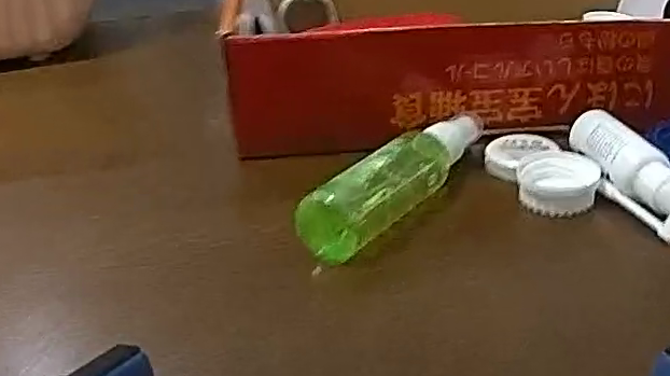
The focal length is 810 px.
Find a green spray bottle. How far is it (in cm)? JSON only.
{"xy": [382, 190], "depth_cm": 35.4}
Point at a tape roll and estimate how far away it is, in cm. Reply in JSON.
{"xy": [304, 5], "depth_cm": 61.7}
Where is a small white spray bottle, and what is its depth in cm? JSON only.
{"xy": [637, 175], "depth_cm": 37.4}
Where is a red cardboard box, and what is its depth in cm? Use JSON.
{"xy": [497, 93], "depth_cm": 44.1}
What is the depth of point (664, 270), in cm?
33.5
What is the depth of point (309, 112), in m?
0.43
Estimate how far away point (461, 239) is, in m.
0.36
